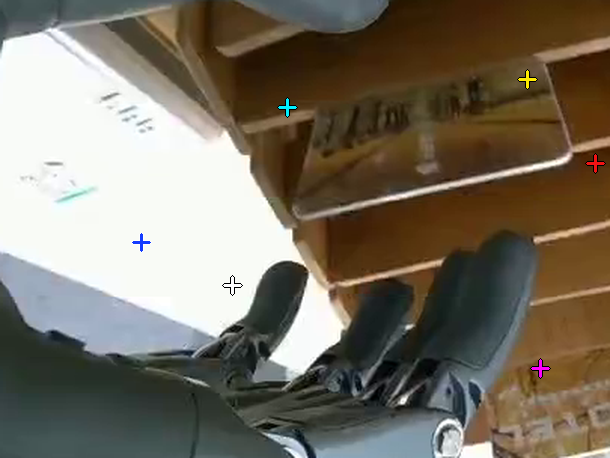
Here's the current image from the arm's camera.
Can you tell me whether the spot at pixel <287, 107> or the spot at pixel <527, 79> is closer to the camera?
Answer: The spot at pixel <527, 79>
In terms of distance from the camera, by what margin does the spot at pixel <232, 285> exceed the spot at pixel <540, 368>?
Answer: About 0.231 m
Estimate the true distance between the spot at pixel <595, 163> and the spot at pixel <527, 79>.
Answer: About 0.052 m
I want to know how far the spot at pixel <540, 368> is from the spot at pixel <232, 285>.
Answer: About 0.260 m
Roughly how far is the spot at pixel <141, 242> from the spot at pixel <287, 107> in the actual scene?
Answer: About 0.229 m
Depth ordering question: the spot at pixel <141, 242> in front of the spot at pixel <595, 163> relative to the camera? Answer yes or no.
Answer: No
